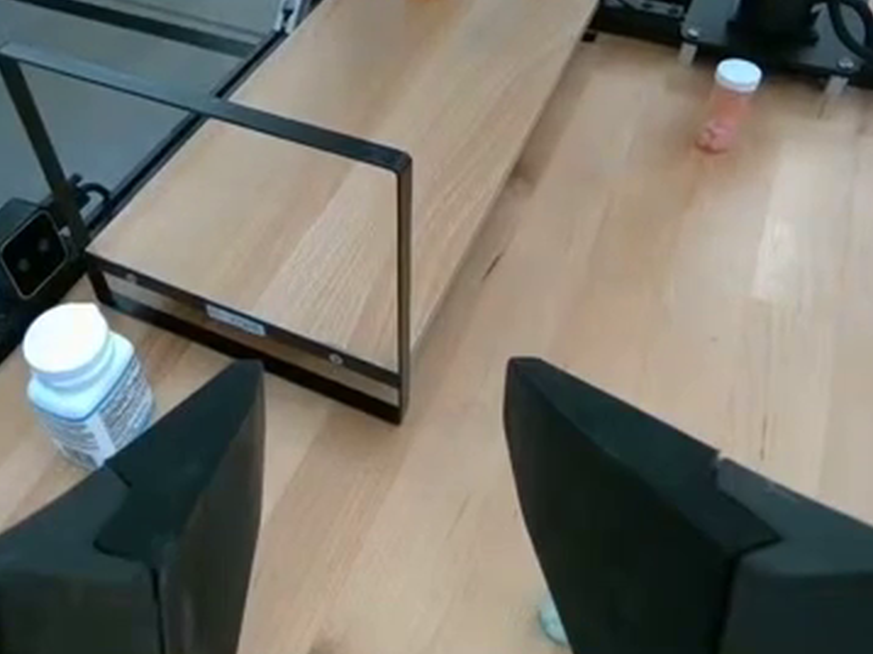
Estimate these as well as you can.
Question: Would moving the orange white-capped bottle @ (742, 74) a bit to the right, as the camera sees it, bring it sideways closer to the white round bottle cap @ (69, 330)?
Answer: No

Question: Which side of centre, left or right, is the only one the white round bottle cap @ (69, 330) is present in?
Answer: Left

